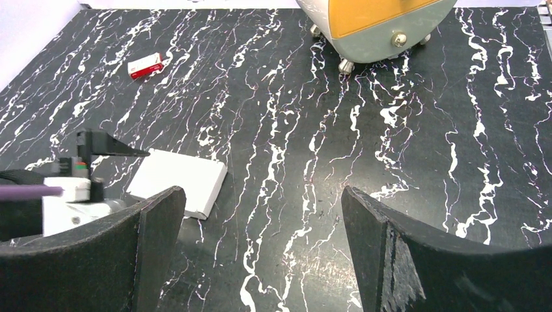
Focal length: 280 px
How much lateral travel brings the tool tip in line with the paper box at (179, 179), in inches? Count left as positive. 5.2
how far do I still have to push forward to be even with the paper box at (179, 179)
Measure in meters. 0.162
